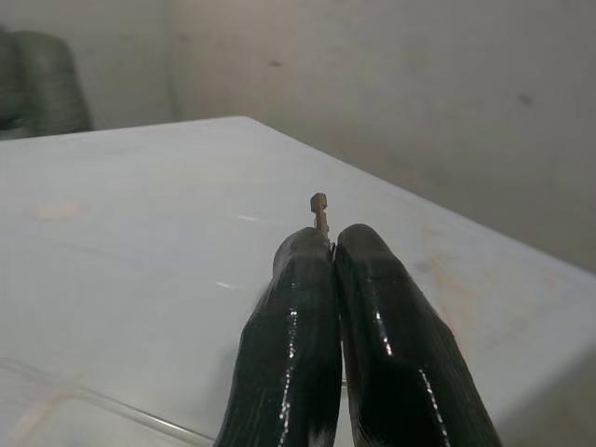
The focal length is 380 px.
<question>Find the depth of the keys near [319, 211]. Use a full sentence.</question>
<answer>The distance from the camera to the keys near [319, 211] comes out to 14.1 cm.</answer>
<question>Is point [550, 264] out past 20 cm from the camera? Answer yes or no.</question>
<answer>yes</answer>
<question>distance from camera to point [75, 414]? Use a full sentence.</question>
<answer>Measured from the camera, point [75, 414] is 18.8 cm away.</answer>
<question>how far away is point [296, 92] from the camera in this shot
Use a full sentence.</question>
<answer>Looking through the camera, point [296, 92] is about 85.8 cm away.</answer>
